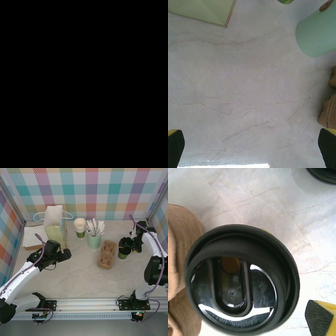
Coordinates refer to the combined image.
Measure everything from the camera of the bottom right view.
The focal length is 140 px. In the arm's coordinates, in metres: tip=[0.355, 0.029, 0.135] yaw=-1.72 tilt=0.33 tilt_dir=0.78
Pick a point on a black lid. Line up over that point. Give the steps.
Black lid: at (242, 283)
Where the gripper would land: (237, 303)
Gap right in the image: about 0.004 m
Gap up in the image: about 0.016 m
Image right, in the arm's axes = (cos(yaw), sin(yaw)) = (cos(-1.72), sin(-1.72)) = (-0.149, -0.989)
Image up, in the arm's axes = (-sin(yaw), cos(yaw)) = (0.989, -0.149)
Move = gap right * image right + gap up * image up = 0.004 * (-0.149, -0.989) + 0.016 * (0.989, -0.149) = (0.015, -0.006) m
Goal = tip + move = (0.355, 0.029) + (0.015, -0.006) = (0.370, 0.023) m
Distance to move = sqrt(0.015^2 + (-0.006)^2) = 0.016 m
Already lined up (within 0.02 m)? 0.016 < 0.02, so yes
